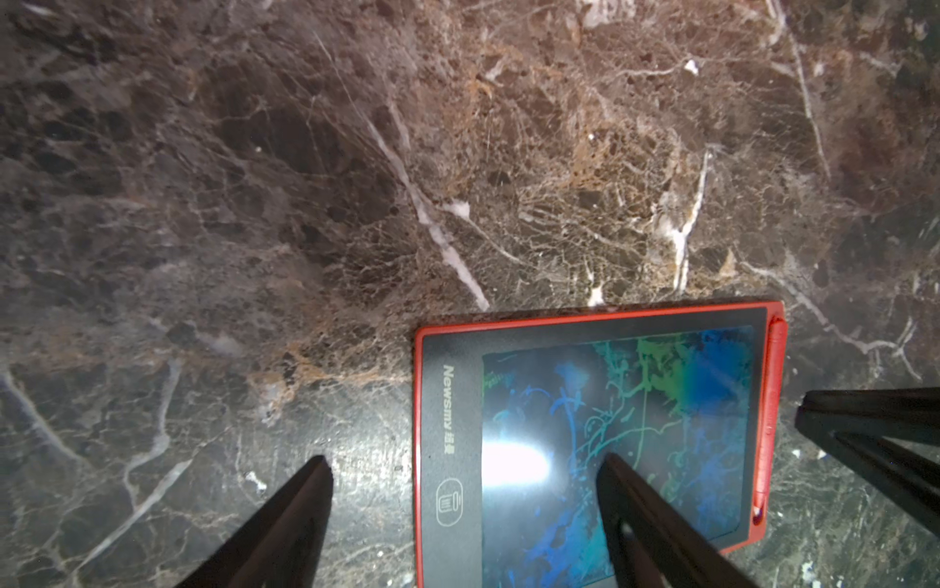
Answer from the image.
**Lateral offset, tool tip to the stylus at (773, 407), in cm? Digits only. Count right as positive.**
+18.7

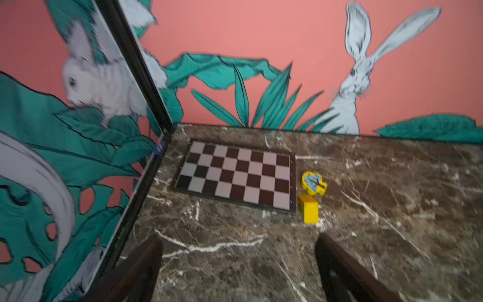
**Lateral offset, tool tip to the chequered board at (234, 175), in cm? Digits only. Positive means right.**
-0.8

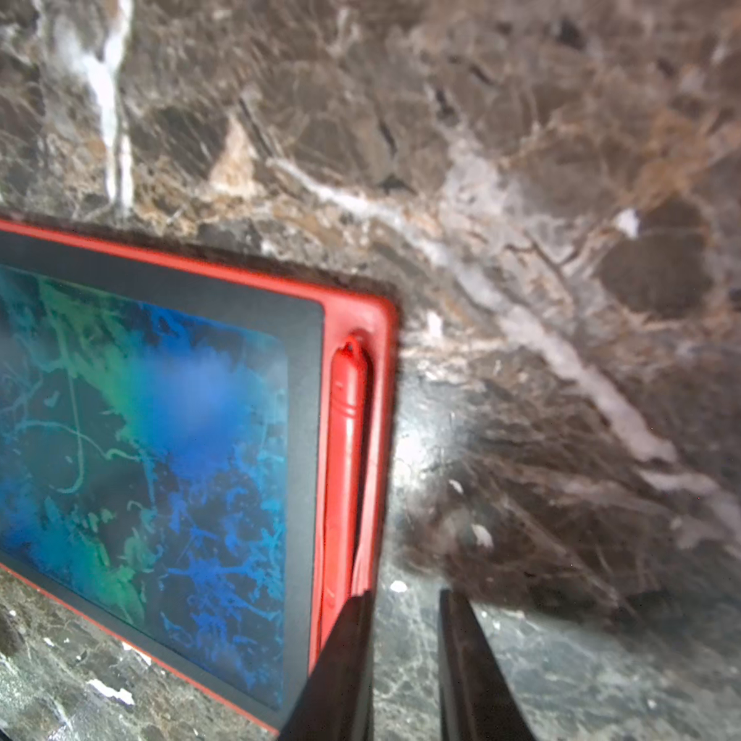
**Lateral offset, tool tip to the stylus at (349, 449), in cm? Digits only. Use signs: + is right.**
-1.2

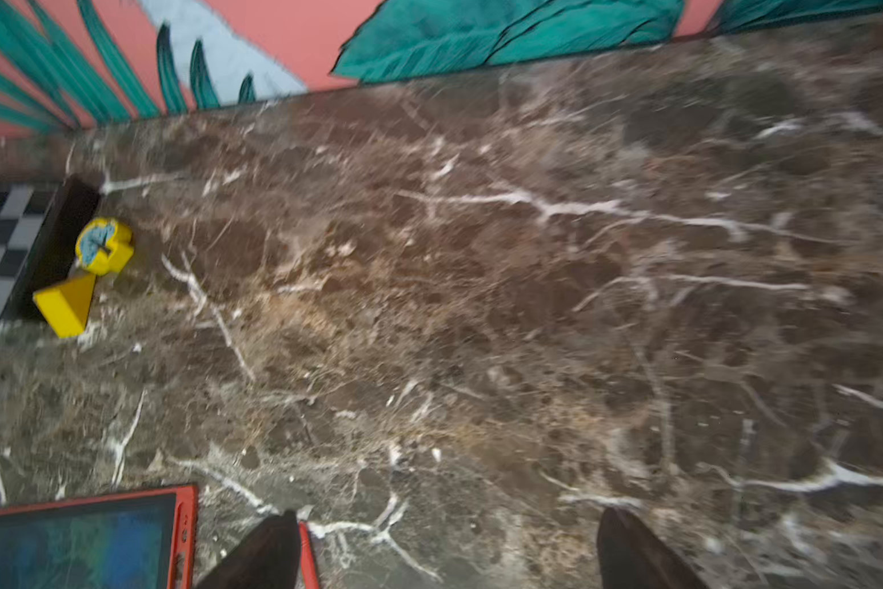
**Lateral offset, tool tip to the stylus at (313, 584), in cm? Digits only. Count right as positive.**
-8.6

